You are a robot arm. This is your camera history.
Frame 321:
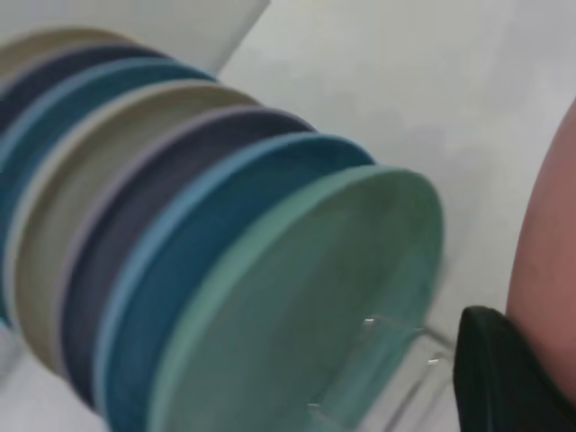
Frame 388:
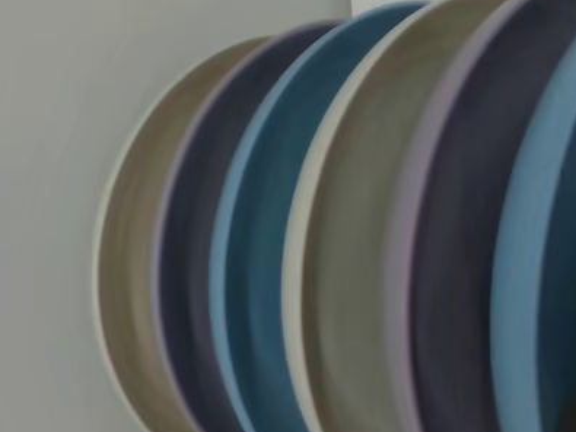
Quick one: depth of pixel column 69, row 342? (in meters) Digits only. 0.415
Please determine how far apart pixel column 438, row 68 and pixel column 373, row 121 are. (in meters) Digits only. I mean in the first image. 0.053
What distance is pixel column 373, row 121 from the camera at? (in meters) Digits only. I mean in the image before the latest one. 0.366
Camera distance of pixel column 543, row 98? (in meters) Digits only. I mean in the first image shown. 0.330
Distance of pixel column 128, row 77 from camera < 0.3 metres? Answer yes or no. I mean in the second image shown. no
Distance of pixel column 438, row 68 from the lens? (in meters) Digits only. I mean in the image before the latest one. 0.360
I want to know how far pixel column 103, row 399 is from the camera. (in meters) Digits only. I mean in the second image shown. 0.423
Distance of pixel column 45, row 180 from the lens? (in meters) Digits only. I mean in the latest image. 0.413
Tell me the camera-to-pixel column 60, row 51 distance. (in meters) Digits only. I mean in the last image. 0.422
